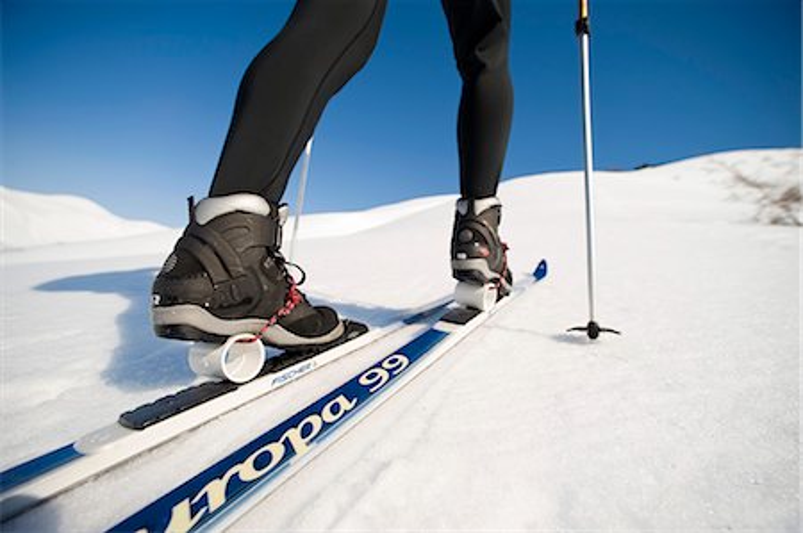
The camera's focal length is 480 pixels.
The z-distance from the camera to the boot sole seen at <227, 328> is six hundred eighty-four millimetres.
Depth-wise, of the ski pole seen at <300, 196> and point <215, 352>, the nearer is point <215, 352>.
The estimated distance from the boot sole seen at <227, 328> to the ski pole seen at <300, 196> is eight hundred forty-nine millimetres.
